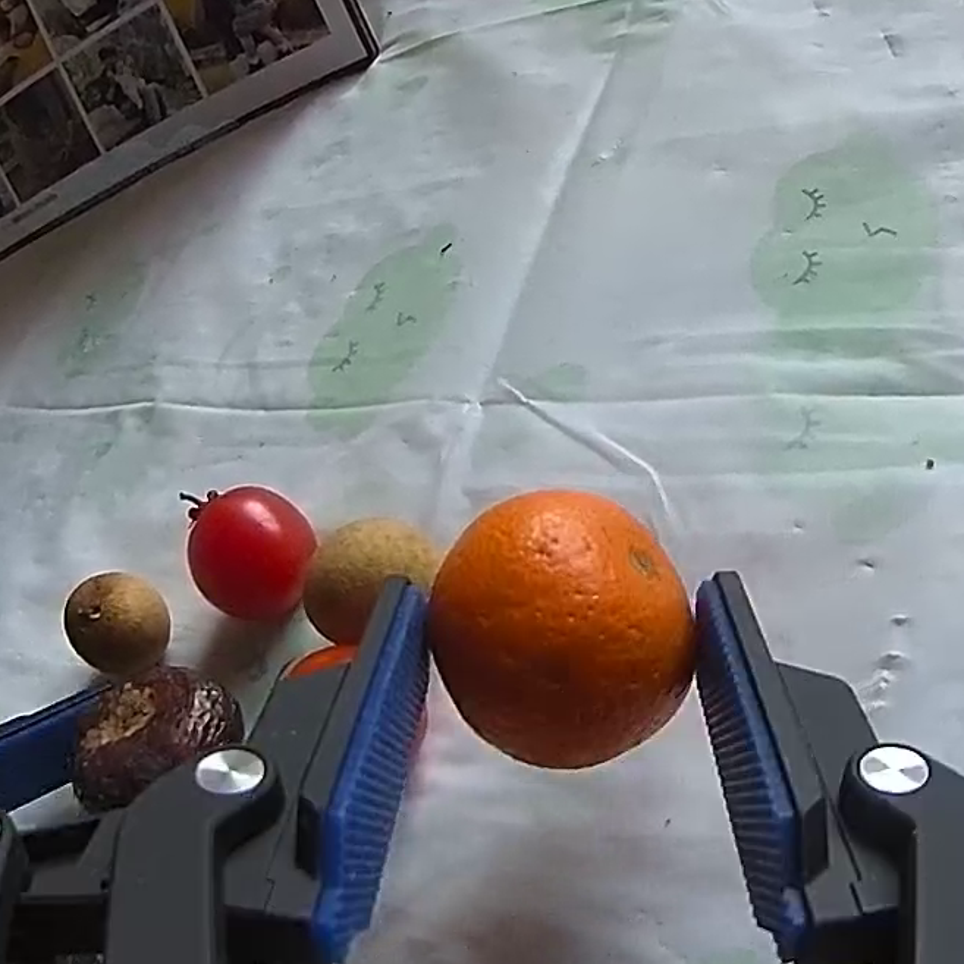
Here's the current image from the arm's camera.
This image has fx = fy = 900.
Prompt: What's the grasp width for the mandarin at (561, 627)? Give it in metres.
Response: 0.035 m.

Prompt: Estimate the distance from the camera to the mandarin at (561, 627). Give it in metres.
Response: 0.109 m.

